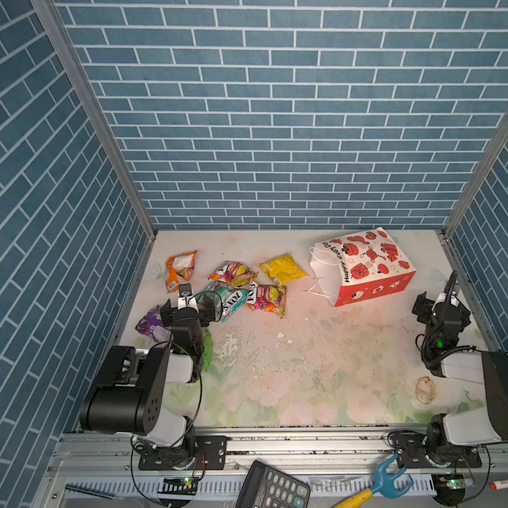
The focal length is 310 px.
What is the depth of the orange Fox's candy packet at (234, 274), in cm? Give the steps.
Opposite edges: (215, 268), (252, 279)
Physical span: about 13.3 cm
Span in the image = sqrt((252 - 215)^2 + (279 - 268)^2) = 39 px
Depth = focal length * physical span / span in the image = 310 * 13.3 / 39 = 105.7 cm
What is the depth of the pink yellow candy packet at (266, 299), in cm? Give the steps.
Opposite edges: (246, 297), (285, 301)
Physical span: about 12.7 cm
Span in the image = sqrt((285 - 246)^2 + (301 - 297)^2) = 39 px
Depth = focal length * physical span / span in the image = 310 * 12.7 / 39 = 100.9 cm
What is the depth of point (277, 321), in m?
0.986
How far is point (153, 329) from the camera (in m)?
0.905
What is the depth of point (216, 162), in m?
1.053
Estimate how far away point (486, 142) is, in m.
0.999
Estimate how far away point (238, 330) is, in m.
0.970
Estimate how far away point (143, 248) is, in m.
1.255
